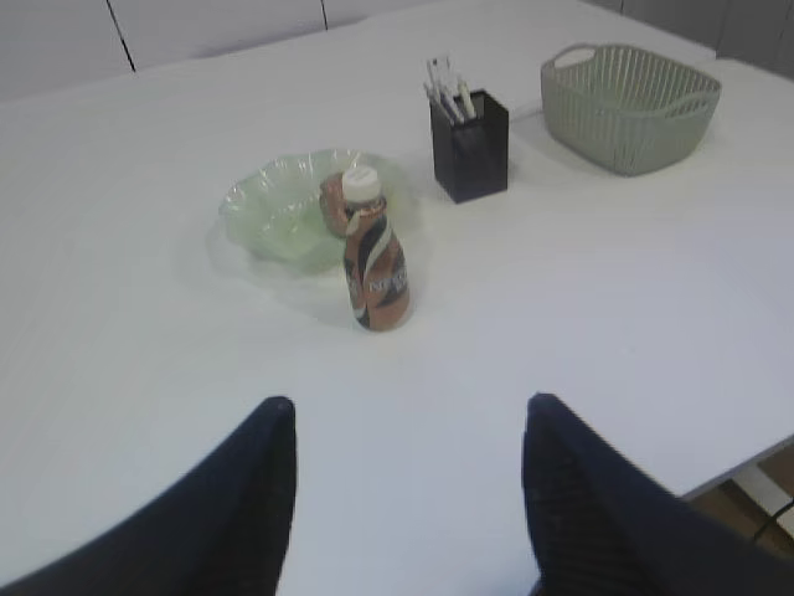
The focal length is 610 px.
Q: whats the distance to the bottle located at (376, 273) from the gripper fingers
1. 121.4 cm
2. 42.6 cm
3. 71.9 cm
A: 2
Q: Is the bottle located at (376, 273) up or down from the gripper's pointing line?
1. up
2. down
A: 2
